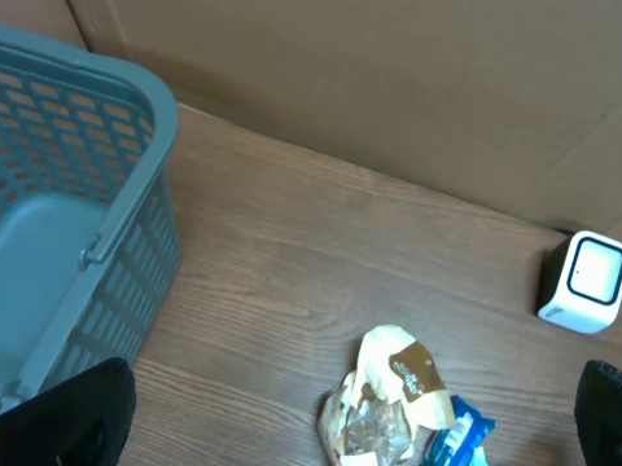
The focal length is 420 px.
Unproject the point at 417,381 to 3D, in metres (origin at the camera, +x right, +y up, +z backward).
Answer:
(0.128, -0.178, -0.492)

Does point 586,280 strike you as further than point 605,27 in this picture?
Yes

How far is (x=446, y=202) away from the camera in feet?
2.20

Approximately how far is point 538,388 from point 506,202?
28.4 cm

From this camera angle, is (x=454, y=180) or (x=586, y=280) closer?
(x=586, y=280)

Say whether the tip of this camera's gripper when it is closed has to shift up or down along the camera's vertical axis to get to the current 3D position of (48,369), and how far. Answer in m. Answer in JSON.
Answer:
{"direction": "down", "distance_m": 0.054}

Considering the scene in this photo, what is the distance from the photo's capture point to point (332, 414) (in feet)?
1.56

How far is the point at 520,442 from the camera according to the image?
0.52 meters

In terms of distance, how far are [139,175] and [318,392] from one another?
0.35 meters

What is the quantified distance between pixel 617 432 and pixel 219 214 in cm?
59.8

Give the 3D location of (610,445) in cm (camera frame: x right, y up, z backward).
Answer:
(5.8, -4.1, -7.5)

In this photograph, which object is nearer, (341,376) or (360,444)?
(360,444)

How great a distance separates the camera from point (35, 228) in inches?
23.94

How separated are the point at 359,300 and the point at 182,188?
0.31 metres

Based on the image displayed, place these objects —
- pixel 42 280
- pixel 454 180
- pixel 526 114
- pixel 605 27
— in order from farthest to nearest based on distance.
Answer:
1. pixel 454 180
2. pixel 42 280
3. pixel 526 114
4. pixel 605 27

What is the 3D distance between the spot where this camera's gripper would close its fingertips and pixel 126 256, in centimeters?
32.3

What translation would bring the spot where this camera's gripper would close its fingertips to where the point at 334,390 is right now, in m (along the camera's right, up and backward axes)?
(0.023, -0.166, -0.439)

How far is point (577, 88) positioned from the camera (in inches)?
17.65

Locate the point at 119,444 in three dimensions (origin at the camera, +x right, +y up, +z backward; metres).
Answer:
(-0.040, -0.045, -0.092)

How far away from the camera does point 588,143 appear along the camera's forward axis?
50.2 centimetres

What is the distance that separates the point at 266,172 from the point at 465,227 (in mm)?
328

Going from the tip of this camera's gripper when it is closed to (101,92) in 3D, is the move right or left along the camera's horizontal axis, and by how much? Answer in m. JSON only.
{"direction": "left", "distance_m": 0.194}

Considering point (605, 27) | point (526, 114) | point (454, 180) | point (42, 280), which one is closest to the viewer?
point (605, 27)

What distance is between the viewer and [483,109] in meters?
0.52

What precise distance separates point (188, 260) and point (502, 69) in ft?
1.54

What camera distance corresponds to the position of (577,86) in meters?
0.45

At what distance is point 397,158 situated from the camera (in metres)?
0.66
